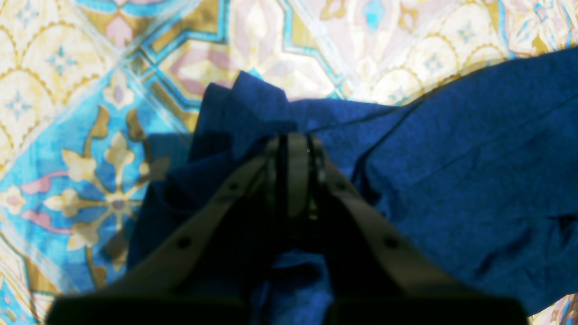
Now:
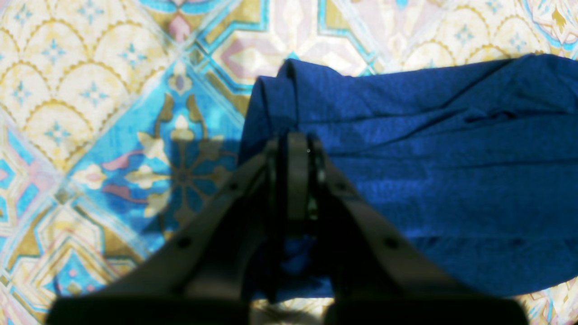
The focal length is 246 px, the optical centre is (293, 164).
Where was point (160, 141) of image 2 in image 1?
[92, 161]
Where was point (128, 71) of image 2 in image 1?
[54, 78]
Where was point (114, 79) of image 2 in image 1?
[38, 87]
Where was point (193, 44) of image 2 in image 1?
[136, 51]
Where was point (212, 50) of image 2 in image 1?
[160, 59]
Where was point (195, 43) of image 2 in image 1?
[138, 50]
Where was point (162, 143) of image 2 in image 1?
[94, 164]
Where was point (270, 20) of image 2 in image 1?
[229, 31]
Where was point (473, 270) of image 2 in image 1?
hidden
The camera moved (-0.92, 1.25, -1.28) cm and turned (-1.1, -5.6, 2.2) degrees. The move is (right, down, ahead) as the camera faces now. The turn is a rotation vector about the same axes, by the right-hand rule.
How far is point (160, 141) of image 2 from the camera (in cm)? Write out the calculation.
In image 1: (92, 161)
Lens distortion: small
Corrected for the turn = (92, 161) rotated by (1.1, 5.6, -2.2) degrees = (129, 163)
Parallax in x = 129 - 160 = -31 px
Pixels from centre = 129 - 293 = -164 px
Depth = (focal length · move right - pixels from centre · move ahead) / parallax = (246 · (-0.92) - (-164) · (-1.28)) / (-31) = (-226.32 - 209.92) / (-31) = -436.24 / (-31) = 14.1 cm
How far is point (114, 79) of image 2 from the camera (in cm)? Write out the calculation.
In image 1: (38, 87)
Lens distortion: too large to triangulate
Estimated depth ≈ 12.7 cm
